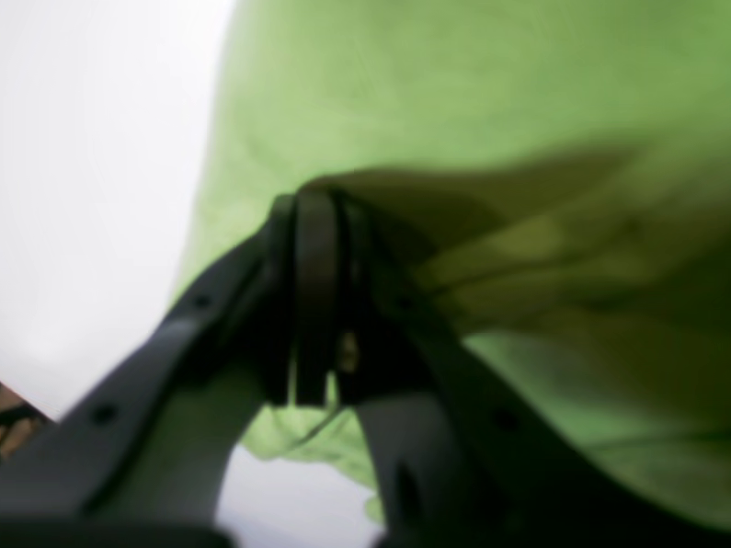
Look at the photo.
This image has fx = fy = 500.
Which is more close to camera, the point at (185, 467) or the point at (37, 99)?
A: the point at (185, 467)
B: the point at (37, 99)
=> A
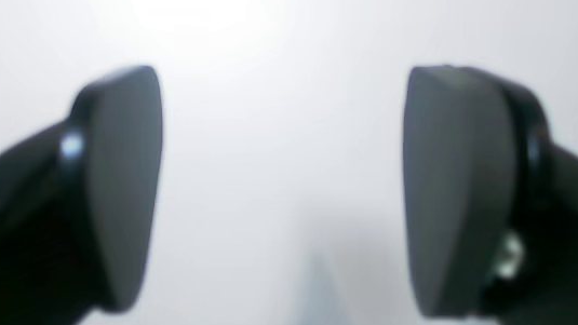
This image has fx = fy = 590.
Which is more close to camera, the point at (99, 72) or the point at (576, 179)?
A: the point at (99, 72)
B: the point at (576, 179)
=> B
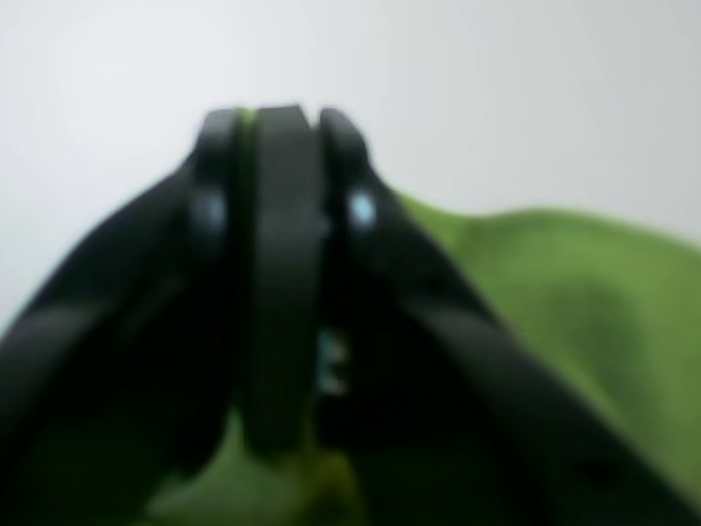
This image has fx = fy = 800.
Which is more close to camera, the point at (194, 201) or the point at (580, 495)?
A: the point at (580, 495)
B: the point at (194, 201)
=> A
